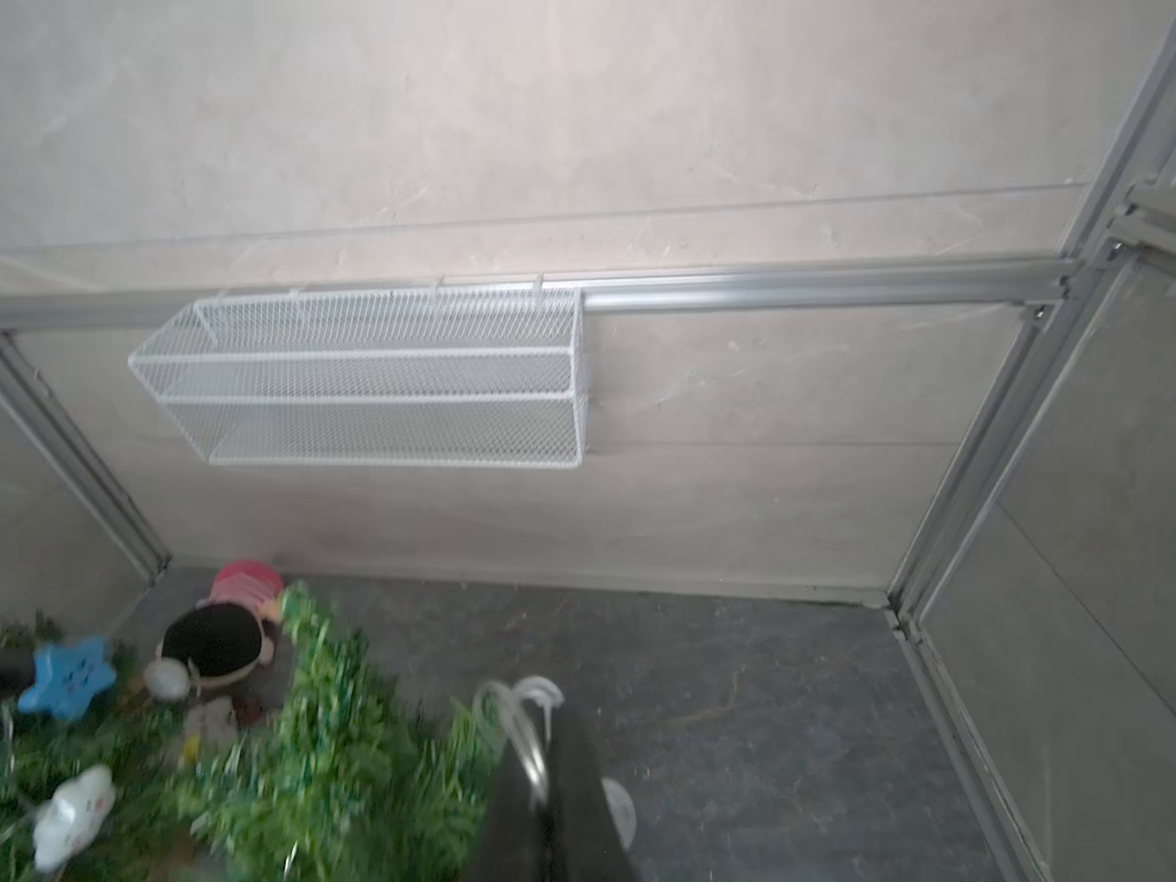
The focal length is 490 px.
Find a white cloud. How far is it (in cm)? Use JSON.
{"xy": [70, 818], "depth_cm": 34.0}
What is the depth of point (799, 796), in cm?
51.4
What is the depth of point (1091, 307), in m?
0.419
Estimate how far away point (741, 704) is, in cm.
58.8
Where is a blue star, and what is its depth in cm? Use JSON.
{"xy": [67, 675], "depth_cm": 37.9}
